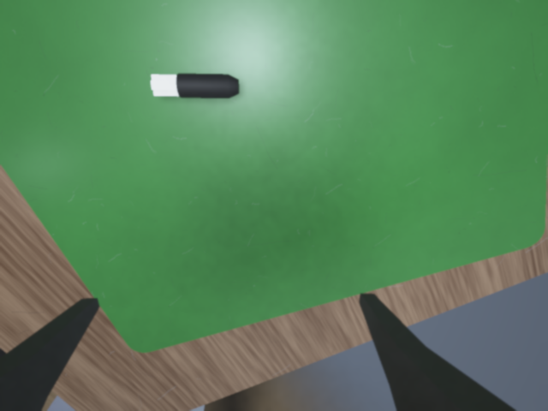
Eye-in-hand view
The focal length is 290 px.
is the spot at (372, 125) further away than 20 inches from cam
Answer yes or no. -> no
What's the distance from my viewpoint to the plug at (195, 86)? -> 6.6 inches
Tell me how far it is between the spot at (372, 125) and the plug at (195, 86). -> 4.5 inches
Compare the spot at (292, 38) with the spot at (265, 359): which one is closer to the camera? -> the spot at (292, 38)
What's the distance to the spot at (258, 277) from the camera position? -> 9.3 inches
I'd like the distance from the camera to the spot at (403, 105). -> 7.5 inches
